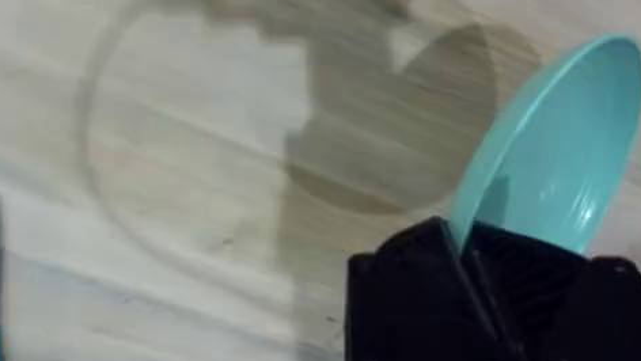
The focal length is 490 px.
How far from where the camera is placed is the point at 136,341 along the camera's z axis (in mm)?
404

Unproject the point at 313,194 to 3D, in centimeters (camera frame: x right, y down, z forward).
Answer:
(-0.6, 1.1, 38.9)

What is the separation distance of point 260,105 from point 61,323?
23.5 centimetres

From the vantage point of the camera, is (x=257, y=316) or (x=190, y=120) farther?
(x=257, y=316)

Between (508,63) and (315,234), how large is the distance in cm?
20.0

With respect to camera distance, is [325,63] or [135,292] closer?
[325,63]

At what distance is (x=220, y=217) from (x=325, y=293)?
10.6 cm

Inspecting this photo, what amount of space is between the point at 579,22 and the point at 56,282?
0.451 metres

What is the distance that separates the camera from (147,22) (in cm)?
35.7

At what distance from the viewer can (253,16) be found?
1.183ft

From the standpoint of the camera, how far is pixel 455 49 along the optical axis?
1.231 feet

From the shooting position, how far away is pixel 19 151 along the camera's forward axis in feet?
1.206

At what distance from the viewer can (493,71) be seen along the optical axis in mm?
381

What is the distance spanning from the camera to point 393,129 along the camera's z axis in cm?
38.4

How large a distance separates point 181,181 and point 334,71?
142mm

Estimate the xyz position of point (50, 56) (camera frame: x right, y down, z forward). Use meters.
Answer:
(-0.187, -0.086, 0.357)

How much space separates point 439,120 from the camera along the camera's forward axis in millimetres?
385

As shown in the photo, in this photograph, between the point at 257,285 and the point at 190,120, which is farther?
the point at 257,285

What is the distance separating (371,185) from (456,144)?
0.075 meters

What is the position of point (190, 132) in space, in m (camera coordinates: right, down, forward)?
(-0.096, -0.035, 0.373)

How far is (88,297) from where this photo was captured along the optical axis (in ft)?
1.290
